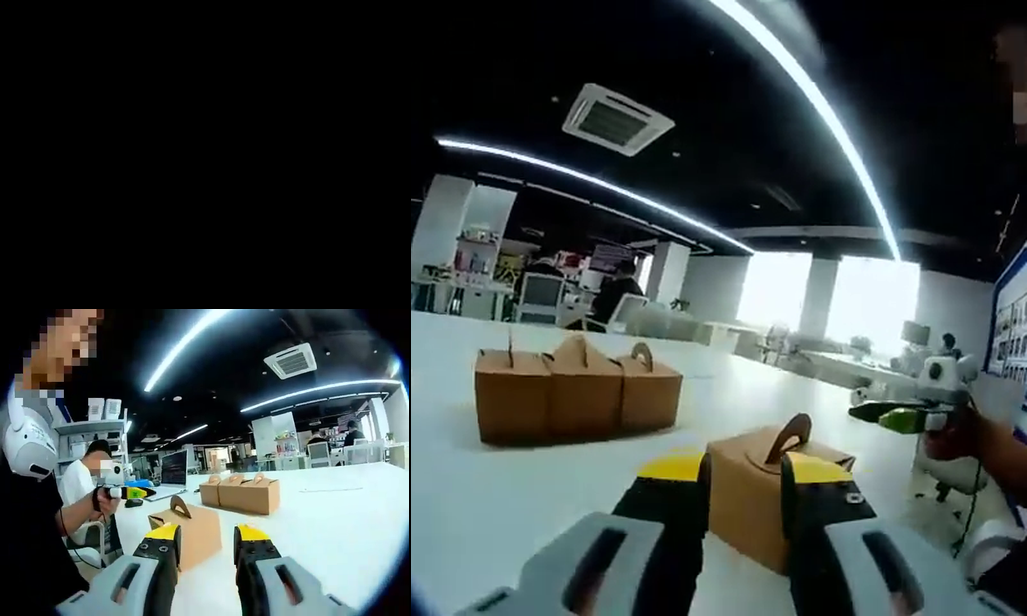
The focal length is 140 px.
Is it the open laptop located at (174, 469) or the surface at (229, 440) that's farther from the camera? -> Probably the surface at (229, 440).
How far is it from the open laptop located at (174, 469) over to the surface at (202, 388)? -> Approximately 2.74 m.
Can you tell me which is farther away, the surface at (207, 576) or the surface at (167, 361)? -> The surface at (167, 361) lies farther out.
What's the distance to the surface at (315, 491) from the camera position? -> Estimated at 0.39 m.
Distance of the surface at (202, 388) from the lens? -> Its depth is about 2.94 m.
What's the distance from my viewpoint to the surface at (192, 391)? -> The depth is 3.00 m.
What's the camera's distance to the surface at (224, 364)? -> Depth: 2.04 m.
